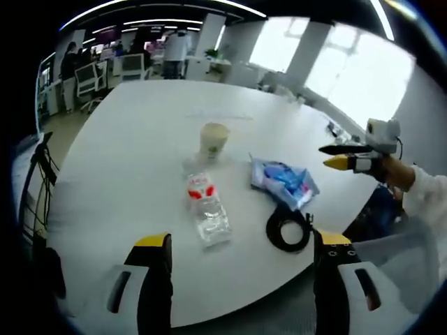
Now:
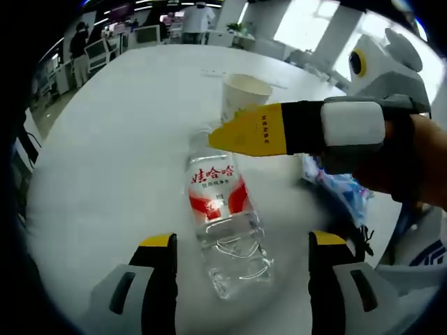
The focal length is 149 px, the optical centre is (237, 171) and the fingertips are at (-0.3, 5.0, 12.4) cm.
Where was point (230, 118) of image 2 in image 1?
[206, 153]
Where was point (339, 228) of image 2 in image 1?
[280, 213]
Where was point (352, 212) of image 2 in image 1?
[289, 203]
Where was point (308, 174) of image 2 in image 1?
[256, 182]
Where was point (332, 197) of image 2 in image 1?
[274, 195]
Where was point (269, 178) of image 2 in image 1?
[231, 185]
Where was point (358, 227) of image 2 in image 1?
[294, 212]
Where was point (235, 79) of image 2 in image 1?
[207, 128]
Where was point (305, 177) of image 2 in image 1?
[254, 184]
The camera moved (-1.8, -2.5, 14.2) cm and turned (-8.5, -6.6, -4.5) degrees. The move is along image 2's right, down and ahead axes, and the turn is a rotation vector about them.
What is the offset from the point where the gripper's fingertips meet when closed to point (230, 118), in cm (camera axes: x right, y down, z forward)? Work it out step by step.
In image 1: (206, 153)
Lens distortion: too large to triangulate
Estimated depth ≈ 19.5 cm
Right of the camera ≈ -0.9 cm
Down from the camera ≈ -7.3 cm
Offset = (right, down, depth) - fingertips = (-0.9, -7.3, 19.5) - (-0.3, 5.0, 12.4) = (-0.6, -12.3, 7.1) cm
Would the fingertips close on that exact spot? no
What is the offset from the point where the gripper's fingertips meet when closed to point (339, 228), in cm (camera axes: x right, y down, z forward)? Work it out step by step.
In image 1: (280, 213)
Lens distortion: too large to triangulate
Estimated depth ≈ 16.8 cm
Right of the camera ≈ 14.8 cm
Down from the camera ≈ 8.4 cm
Offset = (right, down, depth) - fingertips = (14.8, 8.4, 16.8) - (-0.3, 5.0, 12.4) = (15.1, 3.4, 4.4) cm
Would the fingertips close on that exact spot? no
